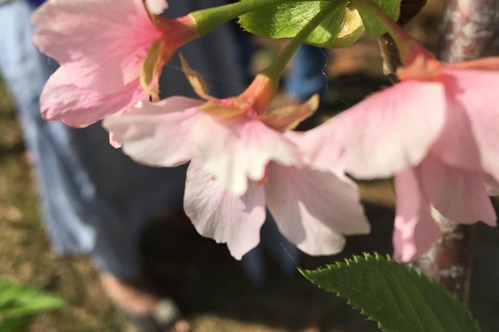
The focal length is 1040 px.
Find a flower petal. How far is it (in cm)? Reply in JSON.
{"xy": [381, 131], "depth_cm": 13.5}
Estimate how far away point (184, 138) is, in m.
0.139
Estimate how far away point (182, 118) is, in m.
0.140
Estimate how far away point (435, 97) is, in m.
0.136
